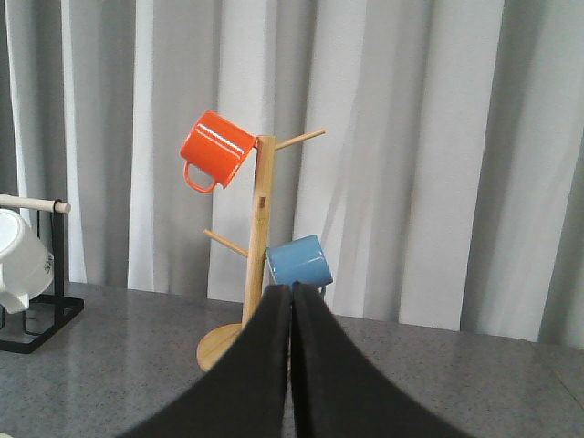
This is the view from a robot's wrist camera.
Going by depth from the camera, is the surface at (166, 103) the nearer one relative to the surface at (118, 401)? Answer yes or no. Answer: No
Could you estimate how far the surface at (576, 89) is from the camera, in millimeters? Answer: 599mm
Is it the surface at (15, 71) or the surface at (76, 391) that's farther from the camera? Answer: The surface at (15, 71)
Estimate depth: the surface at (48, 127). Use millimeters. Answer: 757mm
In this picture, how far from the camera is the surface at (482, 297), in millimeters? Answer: 710mm
